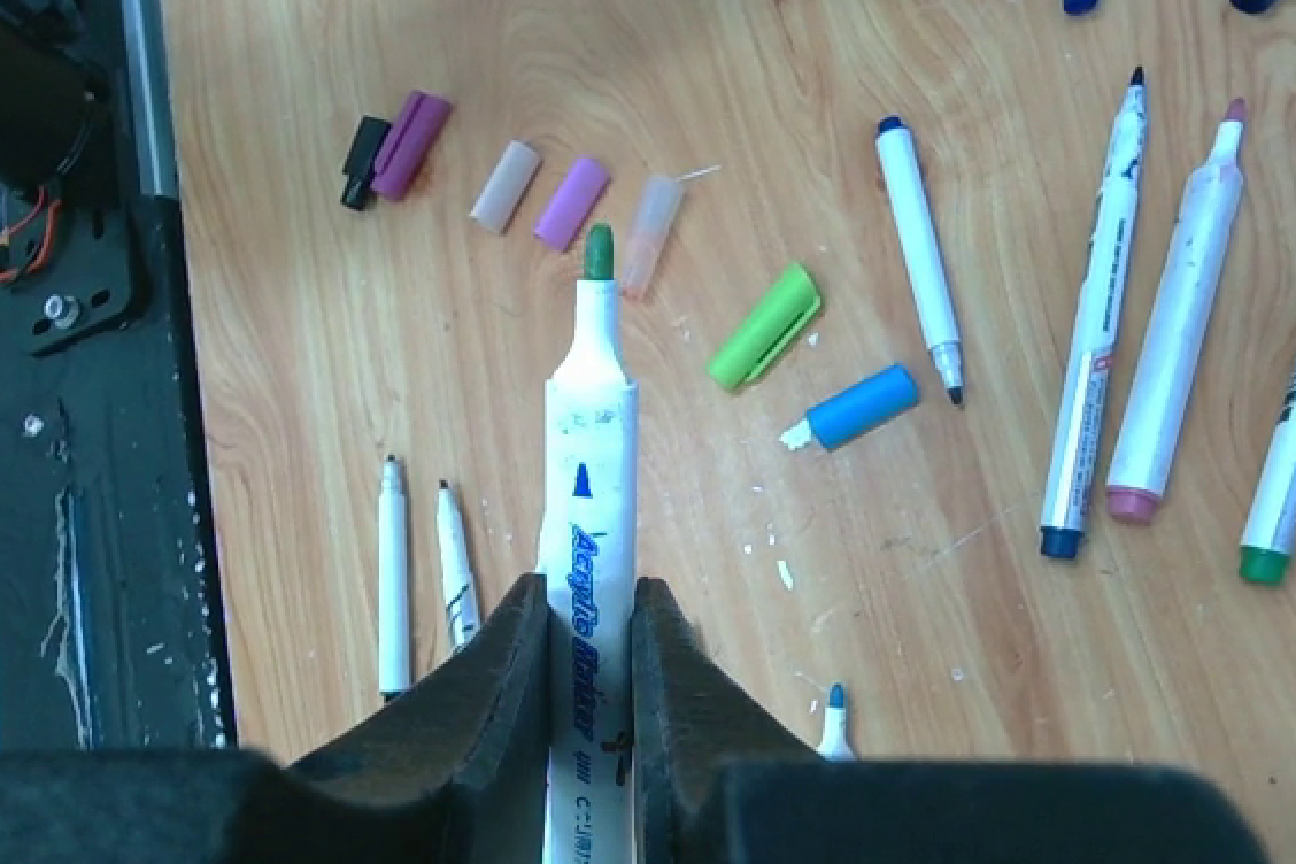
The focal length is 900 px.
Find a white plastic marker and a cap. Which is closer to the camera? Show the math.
White plastic marker: at (1143, 453), depth ~ 22.3 cm
Cap: at (791, 299), depth ~ 26.2 cm
Depths: 22.3 < 26.2
Closer to the camera: white plastic marker
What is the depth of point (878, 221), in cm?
26.6
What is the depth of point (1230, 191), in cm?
22.5
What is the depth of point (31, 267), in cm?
38.4
